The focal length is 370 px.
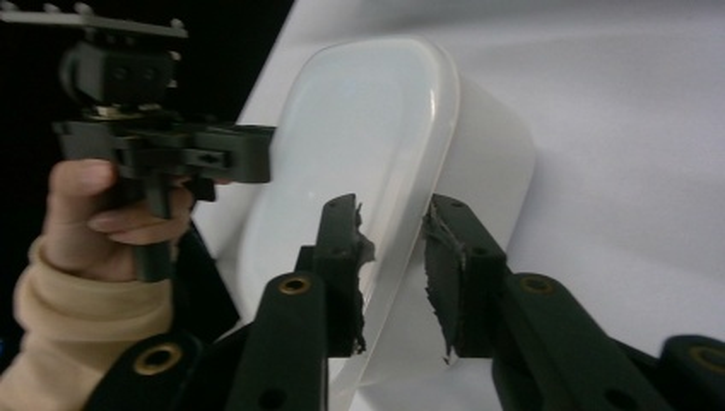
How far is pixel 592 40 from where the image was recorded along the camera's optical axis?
0.154m

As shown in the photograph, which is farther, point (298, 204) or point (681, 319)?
point (298, 204)

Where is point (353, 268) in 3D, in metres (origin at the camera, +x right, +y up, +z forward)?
(-0.002, -0.012, 0.073)

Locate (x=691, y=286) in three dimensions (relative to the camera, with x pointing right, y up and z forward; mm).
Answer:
(95, -24, 106)

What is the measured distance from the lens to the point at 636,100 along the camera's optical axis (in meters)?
0.133

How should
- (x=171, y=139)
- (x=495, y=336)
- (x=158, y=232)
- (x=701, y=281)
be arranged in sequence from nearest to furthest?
(x=495, y=336)
(x=701, y=281)
(x=171, y=139)
(x=158, y=232)

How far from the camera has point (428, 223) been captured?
0.304 ft

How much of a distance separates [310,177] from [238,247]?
210 millimetres

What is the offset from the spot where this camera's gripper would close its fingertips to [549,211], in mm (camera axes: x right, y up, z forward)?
(64, 4, 32)

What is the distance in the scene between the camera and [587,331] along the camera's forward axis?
5.7cm

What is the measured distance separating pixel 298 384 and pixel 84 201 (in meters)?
0.216

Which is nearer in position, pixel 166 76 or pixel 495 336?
pixel 495 336

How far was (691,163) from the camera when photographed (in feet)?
0.381

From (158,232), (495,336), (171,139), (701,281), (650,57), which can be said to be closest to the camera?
(495,336)

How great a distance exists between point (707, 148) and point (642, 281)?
4.6 cm

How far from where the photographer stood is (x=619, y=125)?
13.5cm

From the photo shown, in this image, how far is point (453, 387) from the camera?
0.489 feet

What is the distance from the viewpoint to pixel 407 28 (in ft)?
0.842

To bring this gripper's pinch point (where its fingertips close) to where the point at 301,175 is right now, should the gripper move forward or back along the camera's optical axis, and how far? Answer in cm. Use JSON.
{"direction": "forward", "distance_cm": 5.8}

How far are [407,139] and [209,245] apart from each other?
0.341 meters

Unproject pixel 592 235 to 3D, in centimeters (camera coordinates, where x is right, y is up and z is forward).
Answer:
(8.1, -1.1, 13.0)

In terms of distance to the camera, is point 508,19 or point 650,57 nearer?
point 650,57

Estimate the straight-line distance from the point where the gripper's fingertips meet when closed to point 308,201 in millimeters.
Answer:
57

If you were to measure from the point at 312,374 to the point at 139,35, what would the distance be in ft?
0.809

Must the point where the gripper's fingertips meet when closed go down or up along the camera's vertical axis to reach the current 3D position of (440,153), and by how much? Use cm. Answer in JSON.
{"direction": "up", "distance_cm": 2.2}

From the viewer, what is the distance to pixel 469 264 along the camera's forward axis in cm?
7.1

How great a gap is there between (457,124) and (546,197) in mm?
57
